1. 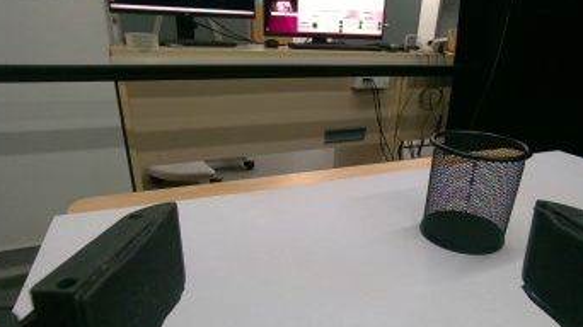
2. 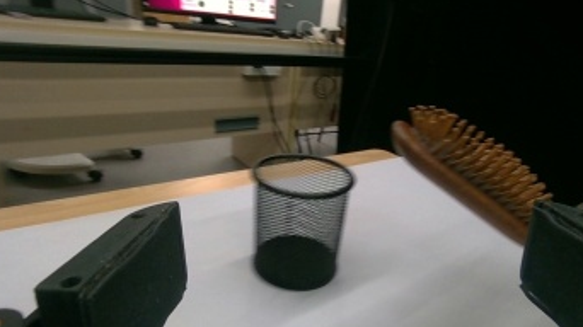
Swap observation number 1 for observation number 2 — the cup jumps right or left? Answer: left
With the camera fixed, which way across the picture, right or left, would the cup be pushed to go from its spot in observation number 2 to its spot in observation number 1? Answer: right
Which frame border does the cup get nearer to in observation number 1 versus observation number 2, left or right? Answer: right
